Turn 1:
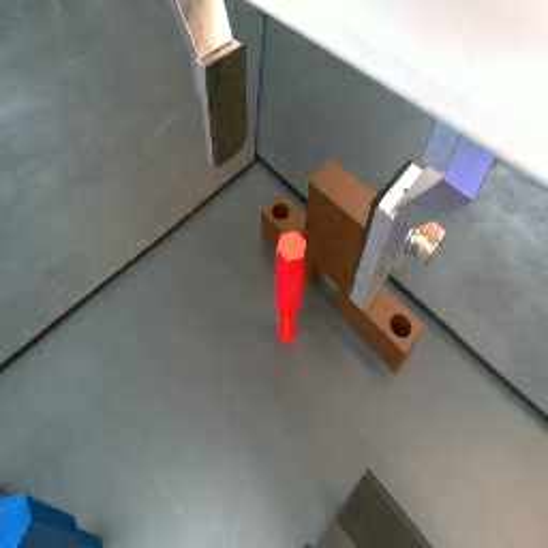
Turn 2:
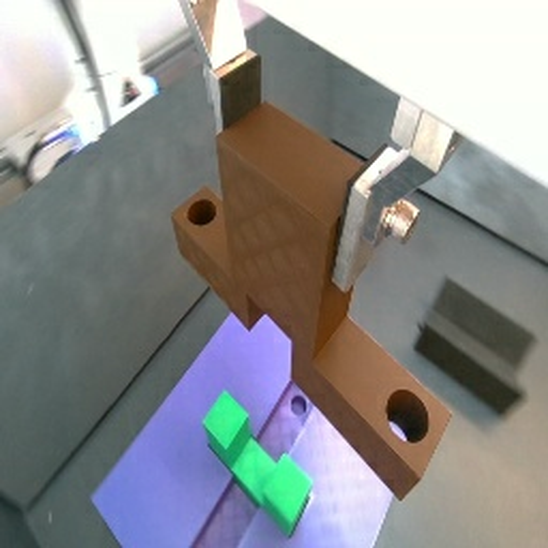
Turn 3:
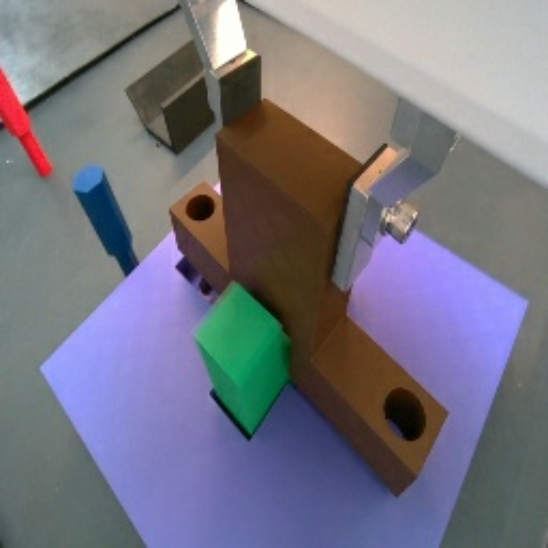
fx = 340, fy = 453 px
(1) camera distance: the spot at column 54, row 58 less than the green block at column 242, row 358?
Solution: Nope.
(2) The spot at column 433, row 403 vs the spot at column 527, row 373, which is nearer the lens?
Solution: The spot at column 433, row 403.
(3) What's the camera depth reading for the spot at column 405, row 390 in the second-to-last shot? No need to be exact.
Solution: 17cm.
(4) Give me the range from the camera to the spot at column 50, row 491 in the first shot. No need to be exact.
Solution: 26cm.
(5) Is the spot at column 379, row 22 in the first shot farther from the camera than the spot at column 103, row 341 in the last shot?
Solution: Nope.
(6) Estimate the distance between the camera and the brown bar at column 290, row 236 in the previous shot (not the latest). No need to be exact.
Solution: 14cm.
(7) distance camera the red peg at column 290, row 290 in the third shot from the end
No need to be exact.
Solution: 27cm.
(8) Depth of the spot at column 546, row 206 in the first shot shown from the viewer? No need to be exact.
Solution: 29cm.
